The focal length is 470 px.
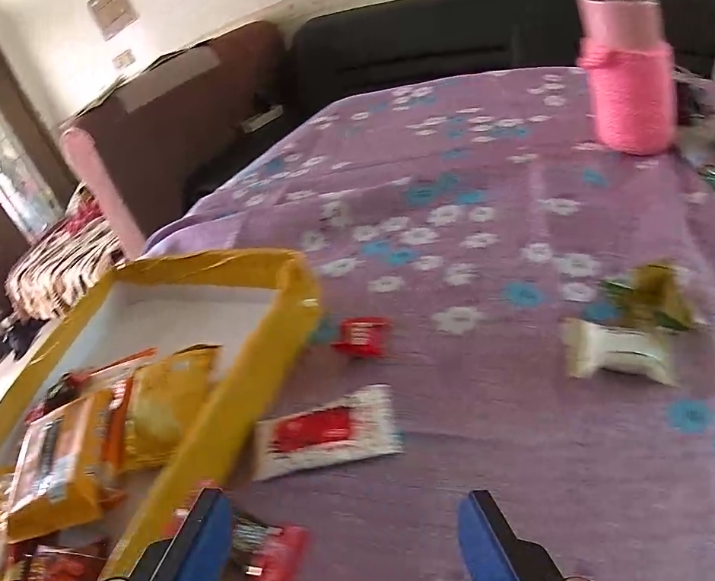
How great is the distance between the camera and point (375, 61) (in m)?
1.46

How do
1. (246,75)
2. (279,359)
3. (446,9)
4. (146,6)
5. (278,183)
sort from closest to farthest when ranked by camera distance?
(279,359), (278,183), (446,9), (246,75), (146,6)

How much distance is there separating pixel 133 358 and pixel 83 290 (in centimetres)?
174.3

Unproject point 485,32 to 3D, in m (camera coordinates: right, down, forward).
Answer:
(0.392, -0.817, 1.261)

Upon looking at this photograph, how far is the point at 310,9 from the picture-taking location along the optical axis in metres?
1.64

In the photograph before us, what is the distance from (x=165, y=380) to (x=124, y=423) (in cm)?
4.0

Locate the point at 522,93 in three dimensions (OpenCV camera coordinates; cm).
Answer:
(20.3, -25.2, 52.5)

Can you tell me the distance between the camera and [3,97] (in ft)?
7.69

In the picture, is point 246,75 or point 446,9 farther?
point 246,75

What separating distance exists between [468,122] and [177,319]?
1.242 feet

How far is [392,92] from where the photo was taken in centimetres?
68.3

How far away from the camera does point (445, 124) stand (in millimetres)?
519

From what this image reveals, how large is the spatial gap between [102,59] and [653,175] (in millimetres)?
2836

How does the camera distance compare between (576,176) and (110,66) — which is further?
(110,66)

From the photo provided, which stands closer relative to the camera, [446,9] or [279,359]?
[279,359]

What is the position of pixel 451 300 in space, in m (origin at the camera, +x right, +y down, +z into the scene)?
(0.057, 0.005, 0.280)

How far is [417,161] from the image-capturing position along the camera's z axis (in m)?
0.45

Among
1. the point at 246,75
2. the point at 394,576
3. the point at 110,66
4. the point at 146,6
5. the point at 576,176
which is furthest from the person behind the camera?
the point at 110,66

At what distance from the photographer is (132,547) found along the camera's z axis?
16.1 cm

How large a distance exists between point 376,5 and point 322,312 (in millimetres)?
1523

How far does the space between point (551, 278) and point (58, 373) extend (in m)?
0.39

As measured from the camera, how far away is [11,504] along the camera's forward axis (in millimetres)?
199

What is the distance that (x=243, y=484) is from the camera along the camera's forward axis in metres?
0.22
